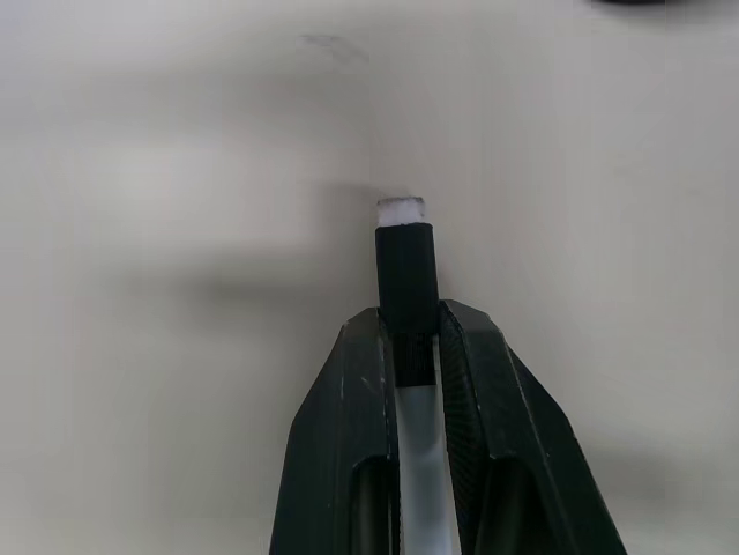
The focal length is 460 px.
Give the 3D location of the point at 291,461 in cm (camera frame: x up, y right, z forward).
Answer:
(-2.4, -1.0, 6.1)

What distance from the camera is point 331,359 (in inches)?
2.90

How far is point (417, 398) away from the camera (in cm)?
9.4

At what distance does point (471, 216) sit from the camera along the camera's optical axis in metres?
0.107

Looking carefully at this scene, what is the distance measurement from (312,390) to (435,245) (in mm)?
51

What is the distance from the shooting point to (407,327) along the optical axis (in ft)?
0.308

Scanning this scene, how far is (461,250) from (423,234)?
0.55 inches

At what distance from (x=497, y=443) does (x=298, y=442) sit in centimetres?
2.7

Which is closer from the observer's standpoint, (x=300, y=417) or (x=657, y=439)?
(x=300, y=417)

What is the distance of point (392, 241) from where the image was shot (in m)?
0.096

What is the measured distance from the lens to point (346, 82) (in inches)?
4.56

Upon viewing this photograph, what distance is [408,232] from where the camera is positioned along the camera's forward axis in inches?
3.79

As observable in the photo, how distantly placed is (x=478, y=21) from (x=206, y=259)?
92 millimetres

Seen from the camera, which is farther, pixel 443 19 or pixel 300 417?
pixel 443 19

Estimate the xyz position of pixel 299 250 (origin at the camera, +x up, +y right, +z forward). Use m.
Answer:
(0.007, -0.017, 0.110)

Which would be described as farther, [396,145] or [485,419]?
[396,145]

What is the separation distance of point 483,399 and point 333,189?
0.065 metres

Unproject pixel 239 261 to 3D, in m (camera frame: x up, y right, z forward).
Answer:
(0.004, -0.032, 0.111)

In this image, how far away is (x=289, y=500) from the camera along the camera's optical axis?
2.26 inches

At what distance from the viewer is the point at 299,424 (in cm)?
6.5

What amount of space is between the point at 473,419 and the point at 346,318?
46mm
